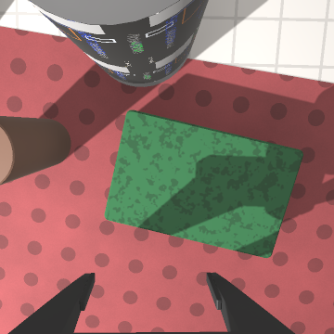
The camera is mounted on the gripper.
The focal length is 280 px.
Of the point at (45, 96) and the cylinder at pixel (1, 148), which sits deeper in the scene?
The point at (45, 96) is the farther one.
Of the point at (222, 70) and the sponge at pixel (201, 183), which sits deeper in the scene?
The point at (222, 70) is the farther one.
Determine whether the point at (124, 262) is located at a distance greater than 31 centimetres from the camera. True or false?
false
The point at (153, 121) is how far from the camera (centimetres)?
Maybe 14.7 centimetres.
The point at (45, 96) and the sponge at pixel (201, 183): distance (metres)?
Looks like 0.112 metres.
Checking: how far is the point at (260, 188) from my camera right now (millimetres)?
It's 153 millimetres away.
